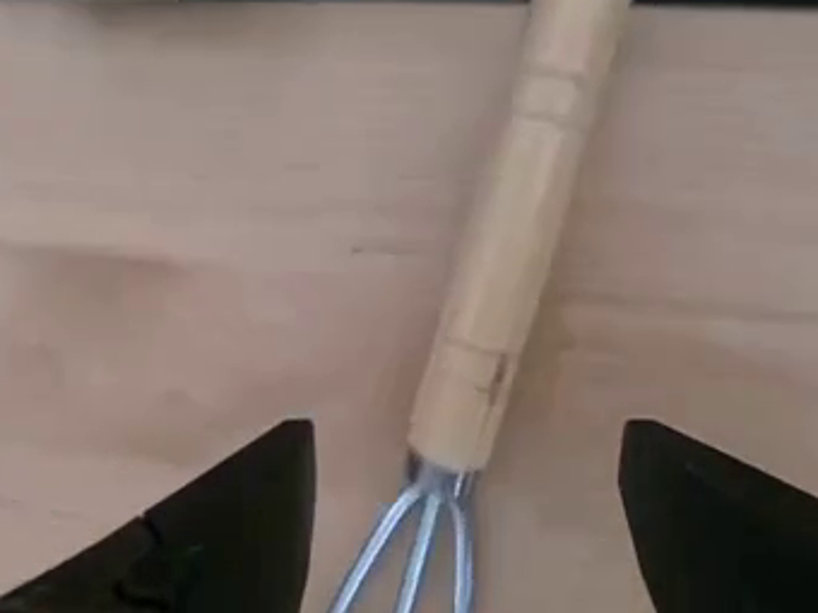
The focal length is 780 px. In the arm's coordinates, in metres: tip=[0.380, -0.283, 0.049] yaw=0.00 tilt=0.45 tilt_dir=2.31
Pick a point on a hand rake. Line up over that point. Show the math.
Hand rake: pixel (475, 344)
Where the gripper would land: (532, 416)
Offset right in the image ≈ -0.010 m
Offset up in the image ≈ 0.015 m
Image right, in the arm's axes = (cos(yaw), sin(yaw)) = (cos(0.00), sin(0.00)) = (1.000, 0.000)
Image up, in the arm's axes = (-sin(yaw), cos(yaw)) = (0.000, 1.000)
Move = offset right * image right + offset up * image up = -0.010 * (1.000, 0.000) + 0.015 * (0.000, 1.000) = (-0.010, 0.015) m
Goal = tip + move = (0.380, -0.283) + (-0.010, 0.015) = (0.370, -0.268) m
Length of the move = sqrt((-0.010)^2 + 0.015^2) = 0.018 m
Lined up to begin with (within 0.02 m)? 0.018 < 0.02, so yes
